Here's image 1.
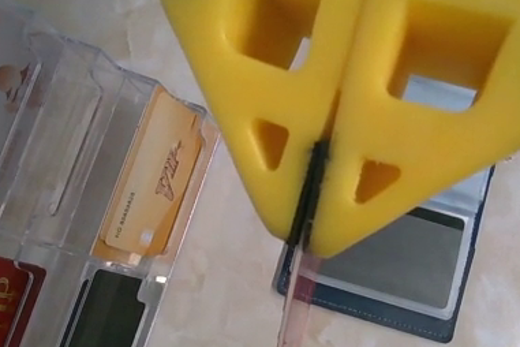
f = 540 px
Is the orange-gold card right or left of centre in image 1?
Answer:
Left
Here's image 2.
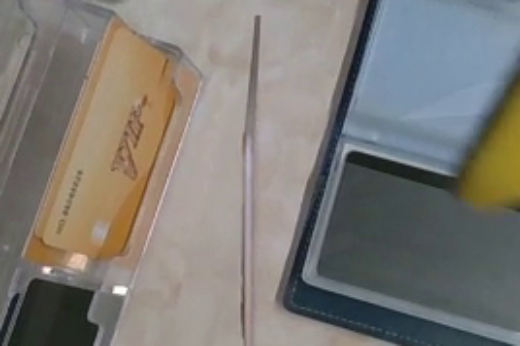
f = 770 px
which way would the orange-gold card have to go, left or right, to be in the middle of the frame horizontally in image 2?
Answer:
Right
